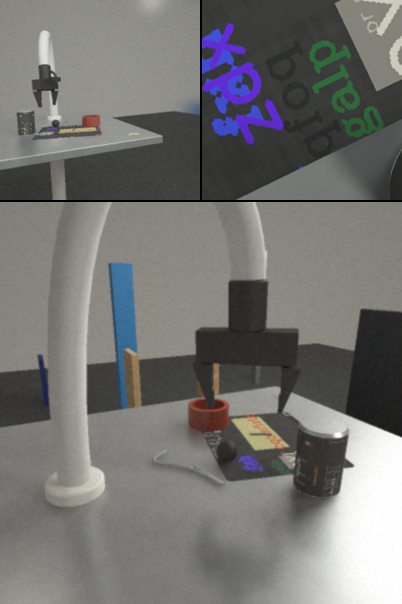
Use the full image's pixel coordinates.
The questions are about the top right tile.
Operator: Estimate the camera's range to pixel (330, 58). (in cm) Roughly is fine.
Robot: Maybe 24 centimeters.
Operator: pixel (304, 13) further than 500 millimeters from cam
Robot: no
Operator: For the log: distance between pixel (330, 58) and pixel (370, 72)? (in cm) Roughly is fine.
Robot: About 2 centimeters apart.
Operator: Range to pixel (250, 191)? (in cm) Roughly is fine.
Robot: Approximately 24 centimeters.
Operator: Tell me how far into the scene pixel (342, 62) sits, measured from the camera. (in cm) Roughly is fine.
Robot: 24 centimeters from the camera.
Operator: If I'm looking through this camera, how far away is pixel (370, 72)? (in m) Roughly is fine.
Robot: Depth: 0.25 meters.
